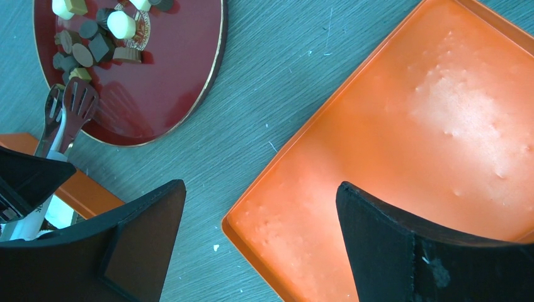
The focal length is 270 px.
I need to move sideways to line up with the plate @ column 152, row 91, and the move is 13.8 centimetres left.
Compared with the jaws, the orange box @ column 419, row 132 is off to the right.
The lateral offset of the chocolate @ column 101, row 45 from the gripper fingertips is 20.3 centimetres left.
